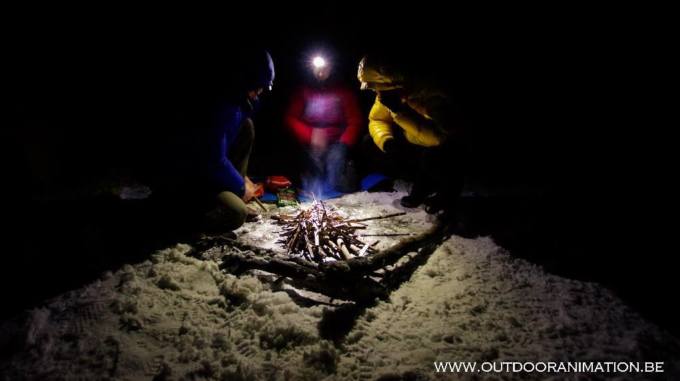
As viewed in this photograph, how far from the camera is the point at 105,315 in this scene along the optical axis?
224 centimetres

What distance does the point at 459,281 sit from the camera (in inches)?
111

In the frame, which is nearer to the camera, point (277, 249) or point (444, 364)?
point (444, 364)

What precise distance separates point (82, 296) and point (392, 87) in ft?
13.2

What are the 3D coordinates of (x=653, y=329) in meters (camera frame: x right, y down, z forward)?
(2.29, 1.02, 2.16)

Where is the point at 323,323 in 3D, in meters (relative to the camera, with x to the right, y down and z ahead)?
(-0.12, 1.00, 2.23)

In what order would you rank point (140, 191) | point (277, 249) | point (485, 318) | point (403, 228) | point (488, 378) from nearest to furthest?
point (488, 378) → point (485, 318) → point (277, 249) → point (403, 228) → point (140, 191)

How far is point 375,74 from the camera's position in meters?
4.00

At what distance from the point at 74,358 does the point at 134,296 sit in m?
0.57

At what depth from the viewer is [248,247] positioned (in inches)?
125

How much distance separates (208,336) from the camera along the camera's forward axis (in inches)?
82.1

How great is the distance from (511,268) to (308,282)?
6.86ft

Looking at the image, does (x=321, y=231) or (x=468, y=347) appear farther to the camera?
(x=321, y=231)

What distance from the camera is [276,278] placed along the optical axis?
2.78m

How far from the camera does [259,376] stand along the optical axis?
71.7 inches

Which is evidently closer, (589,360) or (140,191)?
(589,360)

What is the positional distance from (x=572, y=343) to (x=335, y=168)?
14.1 feet

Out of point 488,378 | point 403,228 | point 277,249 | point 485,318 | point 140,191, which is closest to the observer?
point 488,378

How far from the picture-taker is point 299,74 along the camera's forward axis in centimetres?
651

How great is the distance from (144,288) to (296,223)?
6.05 feet

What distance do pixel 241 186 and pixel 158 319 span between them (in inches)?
78.8

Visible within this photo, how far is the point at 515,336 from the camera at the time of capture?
2.14 metres

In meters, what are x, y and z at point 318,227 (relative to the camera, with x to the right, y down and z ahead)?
(-0.27, 0.45, 3.65)
